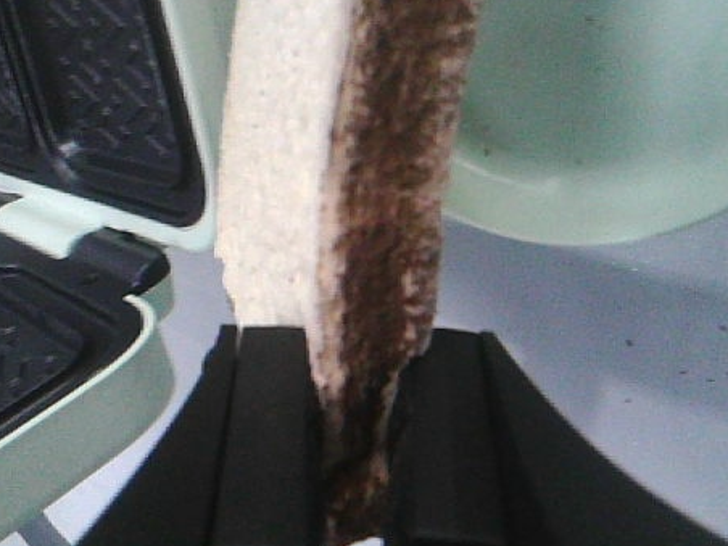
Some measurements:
### Taking the slice @ (340,123) as the reference, how far behind it is the spot at pixel (7,129) in depth (centimeters)? Spell it out.
twenty-five centimetres

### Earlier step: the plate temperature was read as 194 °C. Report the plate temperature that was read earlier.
194 °C

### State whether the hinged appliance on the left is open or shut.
It is open.

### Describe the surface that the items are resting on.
They rest on a plain, pale grey-blue surface with a few dark crumbs or specks on it.

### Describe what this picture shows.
A black gripper holds a slice of bread with a dark brown crust, with an open pale green appliance with black patterned plates on the left and a pale green round dish at the upper right.

